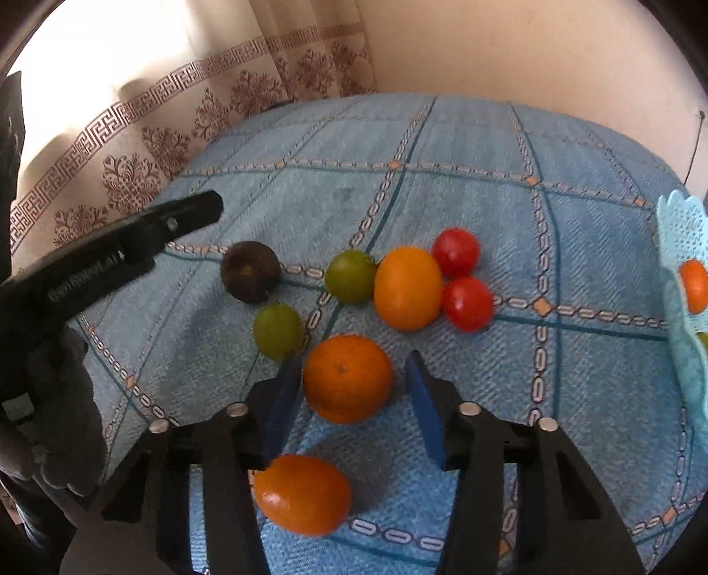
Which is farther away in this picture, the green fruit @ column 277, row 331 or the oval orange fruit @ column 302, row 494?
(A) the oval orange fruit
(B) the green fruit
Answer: B
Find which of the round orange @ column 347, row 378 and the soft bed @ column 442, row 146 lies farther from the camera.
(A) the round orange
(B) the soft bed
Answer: B
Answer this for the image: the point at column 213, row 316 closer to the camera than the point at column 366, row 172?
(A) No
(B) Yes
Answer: B
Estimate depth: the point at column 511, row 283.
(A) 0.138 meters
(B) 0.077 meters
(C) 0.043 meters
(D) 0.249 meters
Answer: A
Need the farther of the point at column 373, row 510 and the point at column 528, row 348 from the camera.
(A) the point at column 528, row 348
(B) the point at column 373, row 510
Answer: A
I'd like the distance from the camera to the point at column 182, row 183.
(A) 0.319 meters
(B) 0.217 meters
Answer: A
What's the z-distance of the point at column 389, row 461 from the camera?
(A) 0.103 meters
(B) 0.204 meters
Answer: A
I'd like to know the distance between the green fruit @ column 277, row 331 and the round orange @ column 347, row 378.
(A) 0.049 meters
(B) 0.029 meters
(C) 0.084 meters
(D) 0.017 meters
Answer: A
